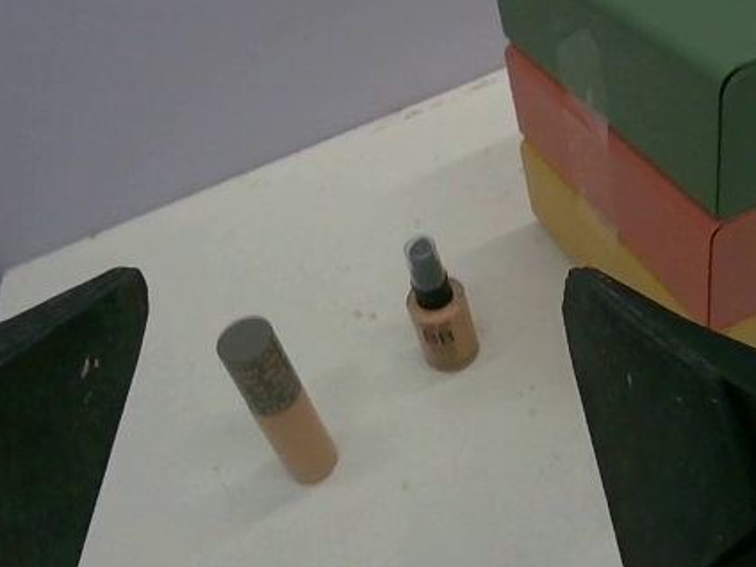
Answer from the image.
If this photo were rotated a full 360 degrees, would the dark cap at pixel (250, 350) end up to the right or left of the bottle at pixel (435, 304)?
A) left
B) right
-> A)
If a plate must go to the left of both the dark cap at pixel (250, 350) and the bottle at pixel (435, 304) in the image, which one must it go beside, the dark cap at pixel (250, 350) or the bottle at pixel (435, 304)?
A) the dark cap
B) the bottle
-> A)
